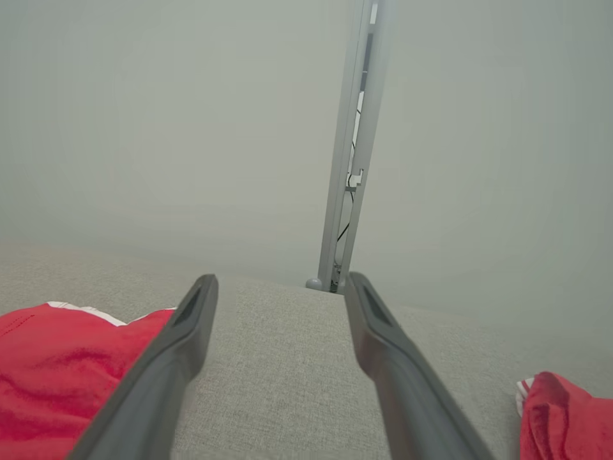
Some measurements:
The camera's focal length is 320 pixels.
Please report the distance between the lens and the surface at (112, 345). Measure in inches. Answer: 8
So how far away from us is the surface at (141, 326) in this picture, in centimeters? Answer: 22
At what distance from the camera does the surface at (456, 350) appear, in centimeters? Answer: 34
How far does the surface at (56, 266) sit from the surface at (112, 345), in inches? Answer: 13
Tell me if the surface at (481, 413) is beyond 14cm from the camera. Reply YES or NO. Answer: YES.
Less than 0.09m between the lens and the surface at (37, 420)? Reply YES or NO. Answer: NO.
